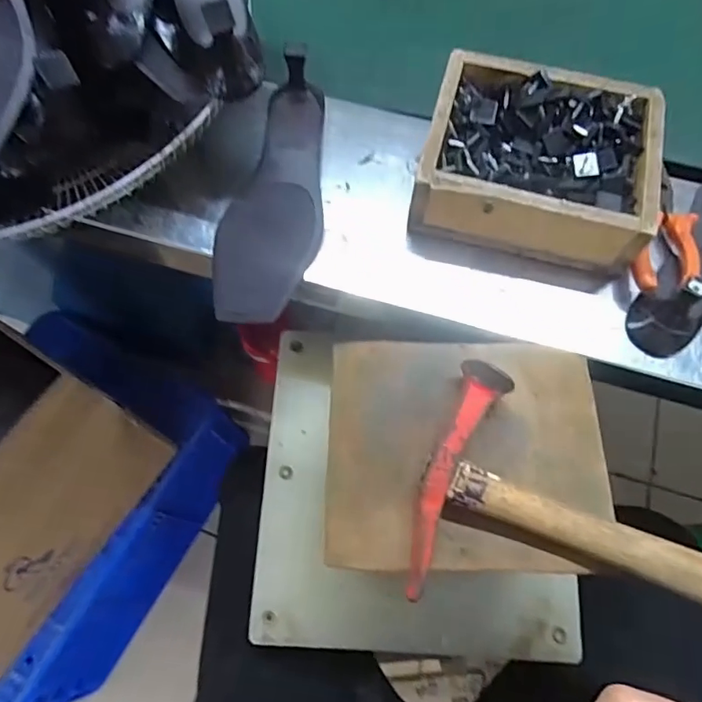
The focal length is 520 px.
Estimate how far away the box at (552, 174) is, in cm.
43.7
